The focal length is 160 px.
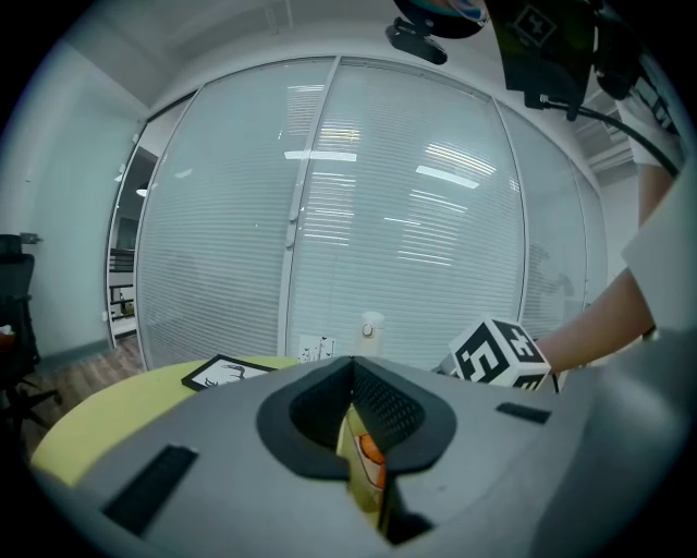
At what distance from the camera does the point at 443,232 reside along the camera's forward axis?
1.935 feet

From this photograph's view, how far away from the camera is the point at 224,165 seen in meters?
0.56

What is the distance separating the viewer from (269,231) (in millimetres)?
582

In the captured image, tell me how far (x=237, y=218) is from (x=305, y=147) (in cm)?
40.5

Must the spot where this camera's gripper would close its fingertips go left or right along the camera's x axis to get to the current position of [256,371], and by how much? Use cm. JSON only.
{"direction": "left", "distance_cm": 25.9}

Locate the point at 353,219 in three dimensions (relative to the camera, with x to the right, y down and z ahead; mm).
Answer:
(16, -218, 587)

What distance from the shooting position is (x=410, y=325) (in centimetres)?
60.5

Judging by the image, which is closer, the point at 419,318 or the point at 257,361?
the point at 257,361

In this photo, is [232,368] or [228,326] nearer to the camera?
[232,368]

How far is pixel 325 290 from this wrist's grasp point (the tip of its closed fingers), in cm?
49.9

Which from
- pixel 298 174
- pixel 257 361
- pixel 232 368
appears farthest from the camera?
pixel 298 174

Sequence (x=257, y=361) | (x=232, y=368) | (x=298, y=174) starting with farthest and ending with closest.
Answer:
(x=298, y=174), (x=257, y=361), (x=232, y=368)

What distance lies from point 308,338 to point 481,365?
1.176ft

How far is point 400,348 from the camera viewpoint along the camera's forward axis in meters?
0.61

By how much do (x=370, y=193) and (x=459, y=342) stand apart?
23.11 inches

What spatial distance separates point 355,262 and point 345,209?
0.20 m

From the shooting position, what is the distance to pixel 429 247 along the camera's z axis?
0.59m

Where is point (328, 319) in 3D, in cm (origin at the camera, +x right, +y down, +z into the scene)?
(-7.9, 15.7, 60.5)

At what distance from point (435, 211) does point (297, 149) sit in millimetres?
621

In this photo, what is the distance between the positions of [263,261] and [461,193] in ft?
2.85

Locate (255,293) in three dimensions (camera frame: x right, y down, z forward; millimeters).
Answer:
(-369, 61, 593)

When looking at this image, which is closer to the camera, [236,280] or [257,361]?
[257,361]

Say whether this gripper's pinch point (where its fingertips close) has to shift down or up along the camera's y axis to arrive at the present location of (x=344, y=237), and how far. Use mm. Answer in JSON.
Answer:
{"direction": "up", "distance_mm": 205}

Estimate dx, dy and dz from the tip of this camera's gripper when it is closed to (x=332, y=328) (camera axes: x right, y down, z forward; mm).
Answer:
(-71, 139, 497)

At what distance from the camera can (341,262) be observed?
1.950ft

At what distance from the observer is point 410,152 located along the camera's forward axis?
0.57m

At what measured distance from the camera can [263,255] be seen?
586mm
